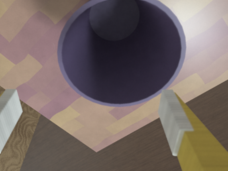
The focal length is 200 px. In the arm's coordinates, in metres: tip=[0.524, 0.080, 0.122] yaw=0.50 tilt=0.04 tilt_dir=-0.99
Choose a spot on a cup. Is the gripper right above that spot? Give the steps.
Cup: at (121, 48)
Going straight down, the gripper lands at: (93, 52)
Error right in the image ≈ 0.029 m
Error up in the image ≈ -0.005 m (measured in the arm's xy plane; from this camera angle, the point appears above the landing spot)
Image right, in the arm's axes = (cos(yaw), sin(yaw)) = (cos(0.50), sin(0.50)) = (0.878, 0.479)
Image up, in the arm's axes = (-sin(yaw), cos(yaw)) = (-0.479, 0.878)
Move = error right · image right + error up · image up = 0.029 · (0.878, 0.479) + (-0.005) · (-0.479, 0.878) = (0.028, 0.010) m
Goal = tip + move = (0.524, 0.080) + (0.028, 0.010) = (0.552, 0.090) m
Length of the move = √(0.028² + 0.010²) = 0.030 m
Lined up (within 0.02 m)? 0.030 ≥ 0.02, so no
